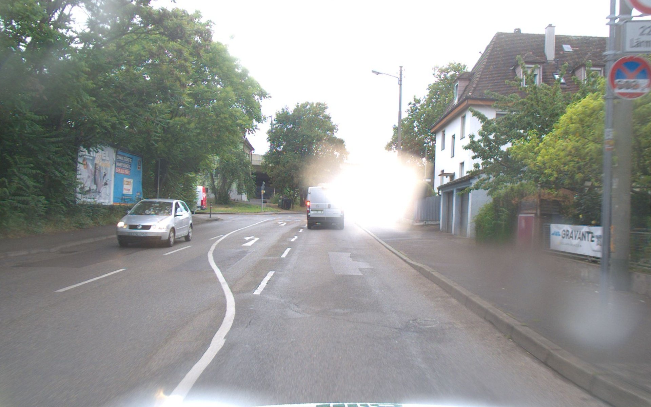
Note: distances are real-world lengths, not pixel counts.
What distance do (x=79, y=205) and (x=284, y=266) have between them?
11648 mm

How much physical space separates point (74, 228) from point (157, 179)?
12.2 m

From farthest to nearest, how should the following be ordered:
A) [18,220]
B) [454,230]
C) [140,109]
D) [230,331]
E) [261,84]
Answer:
1. [261,84]
2. [454,230]
3. [140,109]
4. [18,220]
5. [230,331]

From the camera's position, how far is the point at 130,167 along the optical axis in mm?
27306

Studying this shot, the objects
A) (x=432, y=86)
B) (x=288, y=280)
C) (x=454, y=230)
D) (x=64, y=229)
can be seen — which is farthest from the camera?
(x=432, y=86)

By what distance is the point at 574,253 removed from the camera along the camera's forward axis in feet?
37.7

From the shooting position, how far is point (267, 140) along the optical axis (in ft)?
249

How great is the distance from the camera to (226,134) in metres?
28.3

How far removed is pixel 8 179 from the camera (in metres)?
17.5

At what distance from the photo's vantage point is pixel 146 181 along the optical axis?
30.6 meters

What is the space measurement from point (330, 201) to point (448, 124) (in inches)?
563

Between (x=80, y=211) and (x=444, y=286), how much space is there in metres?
15.6

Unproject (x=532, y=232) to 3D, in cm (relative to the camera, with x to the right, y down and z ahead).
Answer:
(505, 77, 1370)

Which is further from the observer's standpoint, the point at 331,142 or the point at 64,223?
the point at 331,142

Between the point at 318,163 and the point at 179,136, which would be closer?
the point at 179,136

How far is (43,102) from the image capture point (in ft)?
61.8

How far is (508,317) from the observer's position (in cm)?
671

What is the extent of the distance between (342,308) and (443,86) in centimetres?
5864

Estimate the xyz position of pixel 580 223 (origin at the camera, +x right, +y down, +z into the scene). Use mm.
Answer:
(5919, 518, 12964)

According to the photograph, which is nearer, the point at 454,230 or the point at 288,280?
the point at 288,280

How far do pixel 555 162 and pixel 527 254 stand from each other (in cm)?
263

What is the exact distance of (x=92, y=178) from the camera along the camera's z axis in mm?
22926

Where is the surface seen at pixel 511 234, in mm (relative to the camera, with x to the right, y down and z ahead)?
(5055, 927, 15302)
